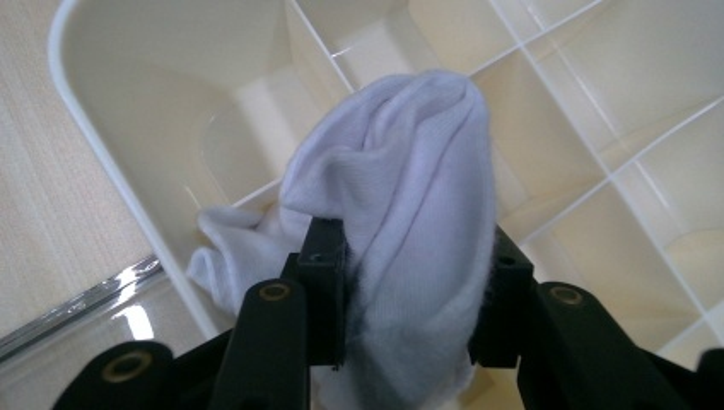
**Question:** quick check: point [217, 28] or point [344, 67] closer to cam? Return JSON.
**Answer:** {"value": "point [217, 28]"}

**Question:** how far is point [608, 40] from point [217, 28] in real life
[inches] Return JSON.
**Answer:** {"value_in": 7.1}

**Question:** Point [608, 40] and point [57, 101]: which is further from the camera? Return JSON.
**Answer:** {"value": "point [608, 40]"}

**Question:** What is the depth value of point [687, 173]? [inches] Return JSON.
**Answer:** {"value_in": 7.1}

